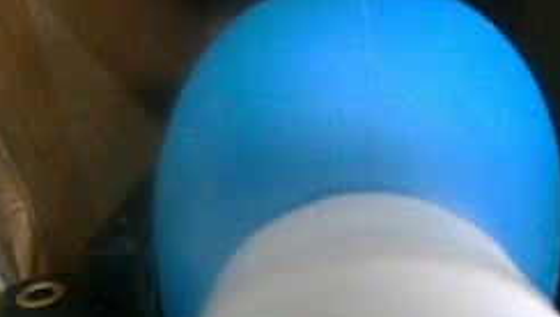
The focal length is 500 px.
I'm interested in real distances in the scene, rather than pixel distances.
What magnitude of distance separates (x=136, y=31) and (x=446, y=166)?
0.095 m

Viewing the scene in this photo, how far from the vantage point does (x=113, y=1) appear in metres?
0.122

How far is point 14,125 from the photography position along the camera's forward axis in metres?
0.077

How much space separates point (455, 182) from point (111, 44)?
84mm

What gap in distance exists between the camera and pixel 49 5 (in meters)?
0.092

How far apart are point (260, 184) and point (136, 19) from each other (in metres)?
0.083

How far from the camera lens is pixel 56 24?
94mm

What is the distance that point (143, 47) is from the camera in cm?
13.7

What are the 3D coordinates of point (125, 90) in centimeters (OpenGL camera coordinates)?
(-3.7, 1.6, -11.9)

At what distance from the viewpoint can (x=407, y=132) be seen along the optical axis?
0.231 ft

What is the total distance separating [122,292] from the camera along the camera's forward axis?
7.8 cm

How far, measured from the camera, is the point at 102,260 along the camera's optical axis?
77 millimetres

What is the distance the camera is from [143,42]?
0.451ft

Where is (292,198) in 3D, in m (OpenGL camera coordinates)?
(0.002, -0.006, -0.070)

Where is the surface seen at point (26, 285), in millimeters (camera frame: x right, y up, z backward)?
(-37, -19, -72)
